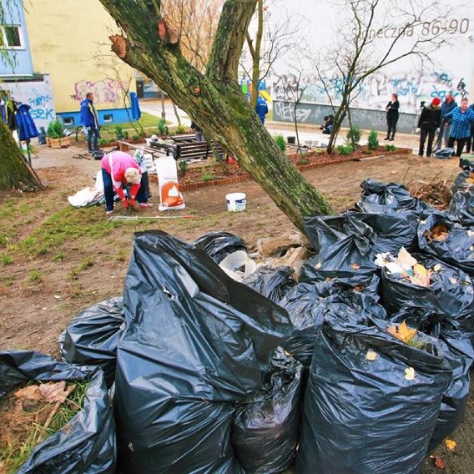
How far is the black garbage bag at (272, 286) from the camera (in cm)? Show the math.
Opposite edges: (243, 280), (295, 282)
True size: about 34.3 cm
Size in pixels = sqrt((295 - 243)^2 + (282 - 280)^2) = 52 px
Focal length: about 430 px
Depth = focal length * true size / size in pixels = 430 * 34.3 / 52 = 283.6 cm
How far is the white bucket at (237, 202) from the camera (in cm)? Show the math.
Opposite edges: (225, 202), (246, 202)
True size: about 30.7 cm
Size in pixels = 246 - 225 = 21 px
Depth = focal length * true size / size in pixels = 430 * 30.7 / 21 = 628.6 cm
